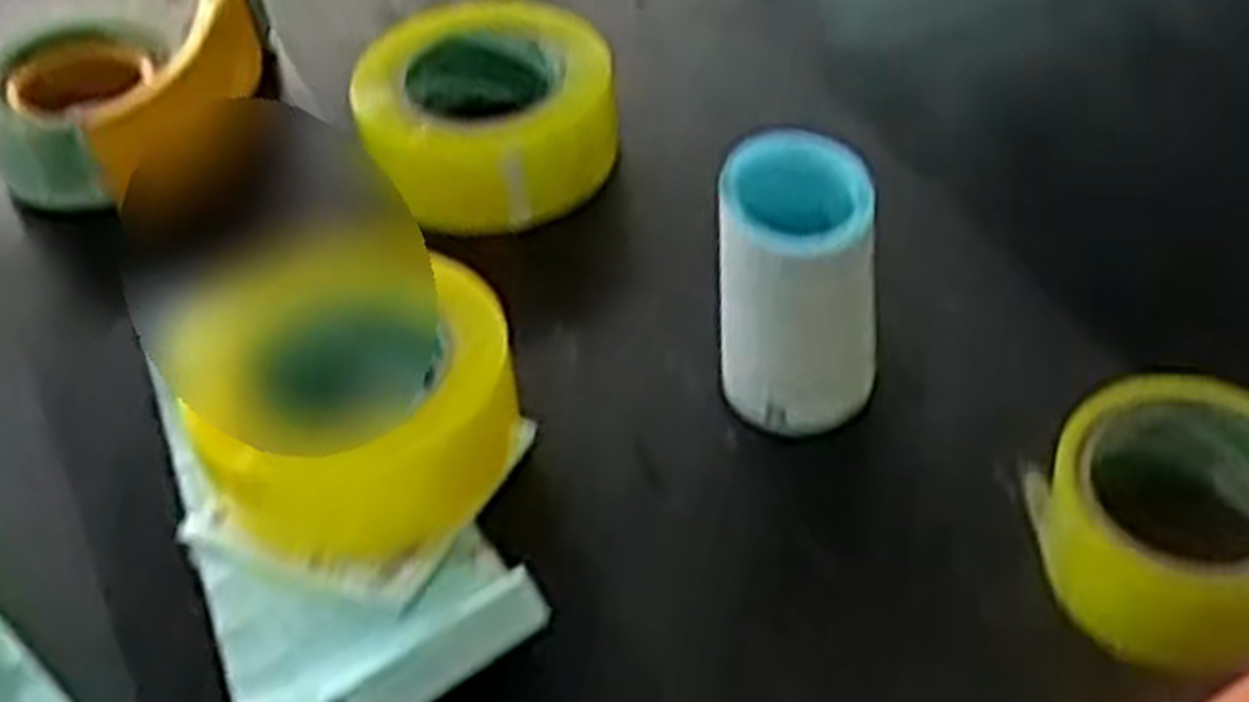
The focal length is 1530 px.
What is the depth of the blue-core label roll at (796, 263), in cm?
62.4
